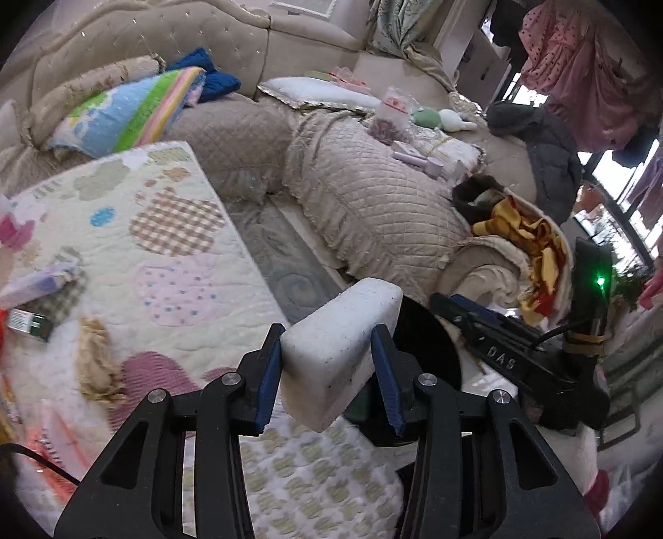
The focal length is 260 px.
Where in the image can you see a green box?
[29,326]

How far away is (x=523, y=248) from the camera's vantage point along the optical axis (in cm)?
51.7

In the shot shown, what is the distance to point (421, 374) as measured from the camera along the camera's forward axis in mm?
80

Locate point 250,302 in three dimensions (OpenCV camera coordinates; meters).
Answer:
(-0.078, 0.032, 0.247)

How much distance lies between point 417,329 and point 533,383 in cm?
24.7

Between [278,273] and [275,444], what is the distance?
772mm

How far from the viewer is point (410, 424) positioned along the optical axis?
63 mm

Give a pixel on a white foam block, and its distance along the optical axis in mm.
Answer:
(342, 350), 106 mm

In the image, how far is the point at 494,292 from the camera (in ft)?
1.800

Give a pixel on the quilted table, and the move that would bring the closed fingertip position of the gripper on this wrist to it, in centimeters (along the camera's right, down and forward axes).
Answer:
[174, 232], offset (-18.4, -8.1, 13.5)

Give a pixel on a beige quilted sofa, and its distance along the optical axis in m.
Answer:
[373,199], 0.784 m

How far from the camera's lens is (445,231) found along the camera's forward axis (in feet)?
2.255

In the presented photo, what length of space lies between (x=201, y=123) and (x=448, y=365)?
1.047 meters

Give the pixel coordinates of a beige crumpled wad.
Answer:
[93,361]

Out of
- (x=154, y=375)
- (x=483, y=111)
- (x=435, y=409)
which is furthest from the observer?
(x=483, y=111)

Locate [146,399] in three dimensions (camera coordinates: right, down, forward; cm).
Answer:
(-6.0, 4.2, 6.0)

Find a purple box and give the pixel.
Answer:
(37, 284)

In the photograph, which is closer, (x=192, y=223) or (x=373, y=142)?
(x=192, y=223)

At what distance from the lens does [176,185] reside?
1.049 ft

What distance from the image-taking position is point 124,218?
252 millimetres

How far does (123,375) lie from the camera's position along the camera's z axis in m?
0.153

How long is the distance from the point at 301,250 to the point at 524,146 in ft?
3.917

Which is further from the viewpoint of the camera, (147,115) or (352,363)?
(147,115)
